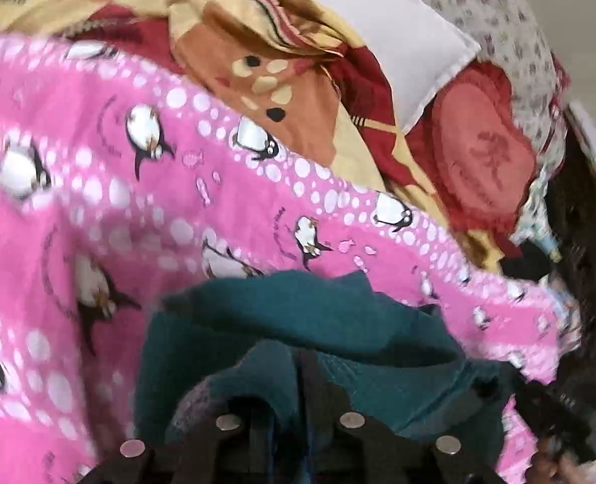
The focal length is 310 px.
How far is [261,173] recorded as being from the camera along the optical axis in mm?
287

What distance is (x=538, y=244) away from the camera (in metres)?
0.626

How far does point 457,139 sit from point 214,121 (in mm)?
520

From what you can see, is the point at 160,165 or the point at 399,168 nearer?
the point at 160,165

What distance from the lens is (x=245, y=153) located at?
27.6 cm

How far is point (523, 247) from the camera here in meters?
0.628

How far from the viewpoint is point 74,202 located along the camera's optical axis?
16.3 centimetres

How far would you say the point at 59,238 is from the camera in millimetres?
132

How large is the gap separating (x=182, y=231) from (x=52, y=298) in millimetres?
117

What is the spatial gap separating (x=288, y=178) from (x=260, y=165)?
0.031 m

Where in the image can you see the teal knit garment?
(340, 343)

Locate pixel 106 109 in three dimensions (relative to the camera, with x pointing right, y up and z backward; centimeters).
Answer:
(-14.5, 10.9, -19.2)

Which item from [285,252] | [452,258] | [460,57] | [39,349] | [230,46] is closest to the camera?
[39,349]

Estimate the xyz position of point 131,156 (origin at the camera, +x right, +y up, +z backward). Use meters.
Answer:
(-0.121, 0.066, -0.200)

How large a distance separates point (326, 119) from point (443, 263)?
249mm

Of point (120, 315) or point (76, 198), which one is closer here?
point (120, 315)

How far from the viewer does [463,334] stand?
1.419 ft

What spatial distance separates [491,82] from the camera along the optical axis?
53.6 centimetres
